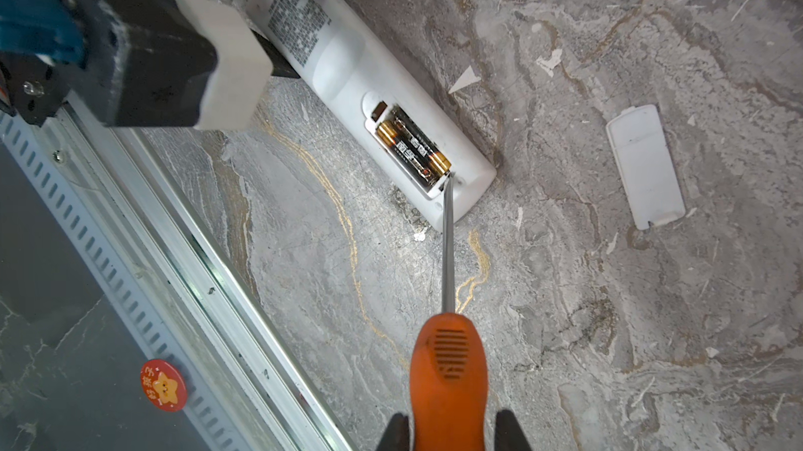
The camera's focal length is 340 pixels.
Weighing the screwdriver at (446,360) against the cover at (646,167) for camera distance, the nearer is the screwdriver.
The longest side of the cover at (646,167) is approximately 6 centimeters.
